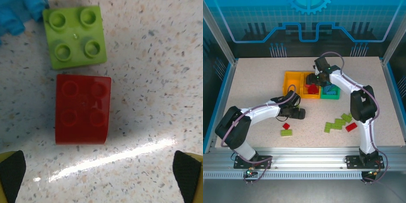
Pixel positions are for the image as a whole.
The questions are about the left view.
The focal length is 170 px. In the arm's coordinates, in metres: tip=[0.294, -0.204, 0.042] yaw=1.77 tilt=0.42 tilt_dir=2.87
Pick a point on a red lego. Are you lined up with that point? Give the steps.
Red lego: pixel (82, 109)
Spot straight below the gripper: (94, 149)
Gap right in the image ≈ -0.009 m
Gap up in the image ≈ 0.027 m
Image right, in the arm's axes = (cos(yaw), sin(yaw)) = (cos(1.77), sin(1.77)) = (-0.198, 0.980)
Image up, in the arm's axes = (-sin(yaw), cos(yaw)) = (-0.980, -0.198)
Move = gap right * image right + gap up * image up = -0.009 * (-0.198, 0.980) + 0.027 * (-0.980, -0.198) = (-0.025, -0.014) m
New position = tip + move = (0.294, -0.204) + (-0.025, -0.014) = (0.269, -0.218) m
Distance to move = sqrt((-0.025)^2 + (-0.014)^2) = 0.029 m
Lined up (within 0.02 m)? 0.029 >= 0.02, so no
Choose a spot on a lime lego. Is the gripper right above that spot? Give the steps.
Lime lego: pixel (76, 36)
Spot straight below the gripper: (94, 149)
Gap right in the image ≈ -0.012 m
Gap up in the image ≈ 0.068 m
Image right, in the arm's axes = (cos(yaw), sin(yaw)) = (cos(1.77), sin(1.77)) = (-0.198, 0.980)
Image up, in the arm's axes = (-sin(yaw), cos(yaw)) = (-0.980, -0.198)
Move = gap right * image right + gap up * image up = -0.012 * (-0.198, 0.980) + 0.068 * (-0.980, -0.198) = (-0.064, -0.025) m
New position = tip + move = (0.294, -0.204) + (-0.064, -0.025) = (0.230, -0.229) m
Distance to move = sqrt((-0.064)^2 + (-0.025)^2) = 0.069 m
Lined up (within 0.02 m)? 0.069 >= 0.02, so no
